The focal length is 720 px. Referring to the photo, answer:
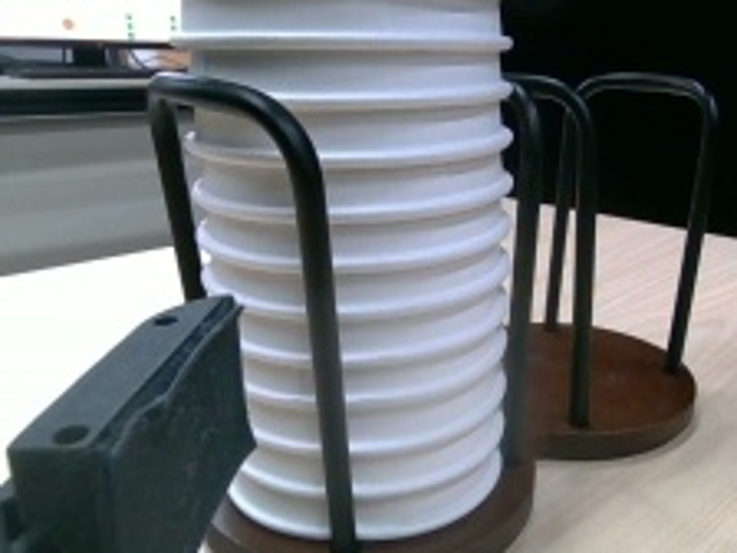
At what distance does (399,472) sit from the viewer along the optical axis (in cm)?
18.7

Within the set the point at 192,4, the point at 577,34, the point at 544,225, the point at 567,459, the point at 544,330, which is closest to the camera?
the point at 192,4

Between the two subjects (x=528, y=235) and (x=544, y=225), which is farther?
(x=544, y=225)

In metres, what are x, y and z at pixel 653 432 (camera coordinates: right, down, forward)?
(0.103, 0.057, 0.247)

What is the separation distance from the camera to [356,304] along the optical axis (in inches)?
6.78

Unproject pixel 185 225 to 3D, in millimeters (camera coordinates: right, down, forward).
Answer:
(-50, -14, 206)

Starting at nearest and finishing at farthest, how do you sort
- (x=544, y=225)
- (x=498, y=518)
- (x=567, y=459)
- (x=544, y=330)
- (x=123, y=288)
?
(x=498, y=518), (x=567, y=459), (x=544, y=330), (x=123, y=288), (x=544, y=225)

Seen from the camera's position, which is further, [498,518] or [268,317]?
[498,518]

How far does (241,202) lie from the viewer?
174 millimetres

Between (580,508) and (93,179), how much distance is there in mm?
1418

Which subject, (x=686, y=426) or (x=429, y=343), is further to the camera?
(x=686, y=426)

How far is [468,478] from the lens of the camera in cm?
19.9

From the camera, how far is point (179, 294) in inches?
17.76

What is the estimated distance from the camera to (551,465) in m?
0.243

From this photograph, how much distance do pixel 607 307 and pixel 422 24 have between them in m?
0.283

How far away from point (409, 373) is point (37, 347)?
0.257 metres

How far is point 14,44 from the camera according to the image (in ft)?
5.356

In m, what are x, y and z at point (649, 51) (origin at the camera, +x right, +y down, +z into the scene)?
(0.451, -0.361, 1.106)

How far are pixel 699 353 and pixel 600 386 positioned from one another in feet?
0.282

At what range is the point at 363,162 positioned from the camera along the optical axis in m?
0.160

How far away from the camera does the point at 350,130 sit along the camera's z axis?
0.527 feet

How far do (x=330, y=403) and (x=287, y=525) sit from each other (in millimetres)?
48

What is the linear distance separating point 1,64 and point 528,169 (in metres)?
1.785
